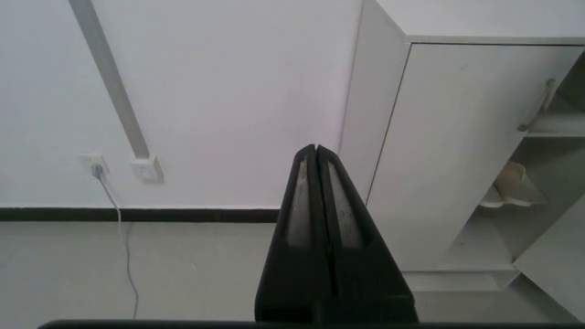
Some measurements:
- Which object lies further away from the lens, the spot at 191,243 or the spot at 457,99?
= spot at 191,243
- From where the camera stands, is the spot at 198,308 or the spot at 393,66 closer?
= spot at 393,66
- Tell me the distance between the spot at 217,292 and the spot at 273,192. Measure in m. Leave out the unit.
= 0.326
